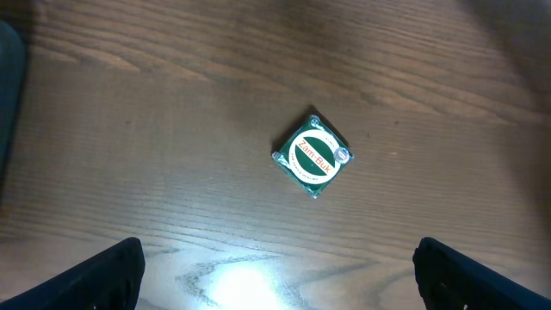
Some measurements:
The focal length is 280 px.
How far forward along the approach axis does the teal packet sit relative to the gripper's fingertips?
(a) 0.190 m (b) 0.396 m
a
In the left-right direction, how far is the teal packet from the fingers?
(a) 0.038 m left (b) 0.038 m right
b
